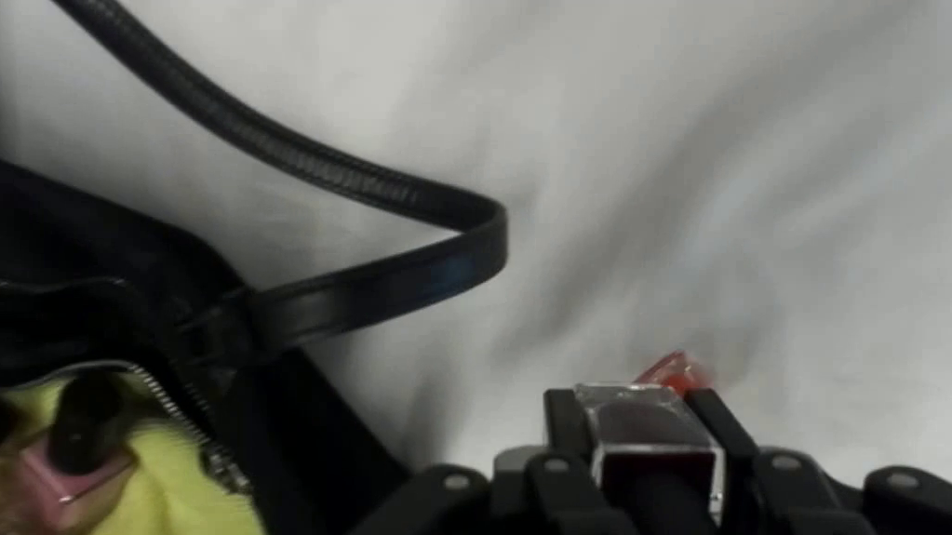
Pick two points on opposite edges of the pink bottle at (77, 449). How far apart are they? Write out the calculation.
True size ≈ 3.2 cm
Opposite edges: (49, 430), (124, 482)
Size in the image = √((124 − 49)² + (482 − 430)²) = 91 px
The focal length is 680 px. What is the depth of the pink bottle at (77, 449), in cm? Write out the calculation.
Depth = focal length × true size / size in the image = 680 × 3.2 / 91 = 23.9 cm
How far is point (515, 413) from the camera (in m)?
0.286
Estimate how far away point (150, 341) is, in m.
0.210
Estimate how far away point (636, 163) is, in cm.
24.7
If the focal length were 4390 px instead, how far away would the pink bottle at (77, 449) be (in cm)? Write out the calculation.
Depth = focal length × true size / size in the image = 4390 × 3.2 / 91 = 154.4 cm
